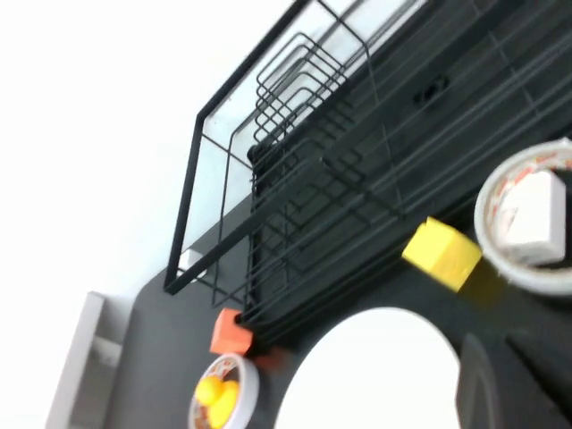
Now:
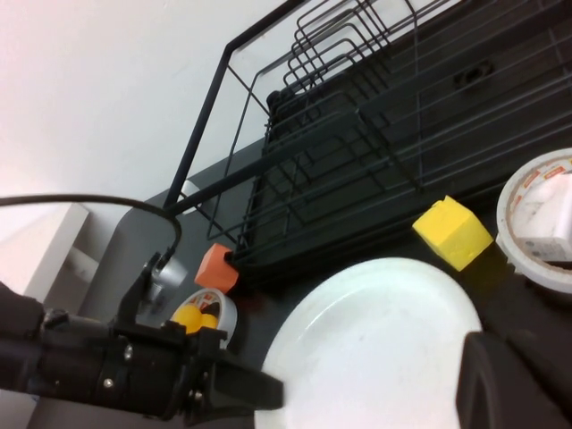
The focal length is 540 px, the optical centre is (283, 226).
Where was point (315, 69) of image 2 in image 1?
[283, 118]
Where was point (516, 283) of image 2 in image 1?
[512, 294]
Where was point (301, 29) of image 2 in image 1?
[262, 84]
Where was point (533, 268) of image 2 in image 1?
[522, 276]
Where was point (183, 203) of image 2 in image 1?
[183, 278]
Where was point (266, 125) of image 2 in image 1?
[251, 180]
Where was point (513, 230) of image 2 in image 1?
[496, 241]
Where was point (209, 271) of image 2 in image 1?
[223, 337]
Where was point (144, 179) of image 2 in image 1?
[148, 256]
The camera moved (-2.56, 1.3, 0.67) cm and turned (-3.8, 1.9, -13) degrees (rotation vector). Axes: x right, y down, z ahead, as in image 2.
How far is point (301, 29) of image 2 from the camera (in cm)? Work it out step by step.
In image 1: (262, 84)
Lens distortion: small
Without the rotation = (262, 84) rotated by (3.8, -1.9, 13) degrees = (281, 42)
Disparity in x = 281 - 301 = -20 px
Pixels from centre = 281 - 283 = -2 px
Depth = (focal length × move right - pixels from centre × move ahead) / disparity = (540 × (-2.56) - (-2) × 0.67) / (-20) = (-1382.4 - (-1.34)) / (-20) = -1381.06 / (-20) = 69.1 cm
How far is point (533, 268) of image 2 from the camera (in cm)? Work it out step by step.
In image 1: (522, 276)
Lens distortion: small
Without the rotation = (522, 276) rotated by (3.8, -1.9, 13) degrees = (487, 289)
Disparity in x = 487 - 533 = -46 px
Pixels from centre = 487 - 283 = 204 px
Depth = (focal length × move right - pixels from centre × move ahead) / disparity = (540 × (-2.56) - 204 × 0.67) / (-46) = (-1382.4 - 136.68) / (-46) = -1519.08 / (-46) = 33.0 cm
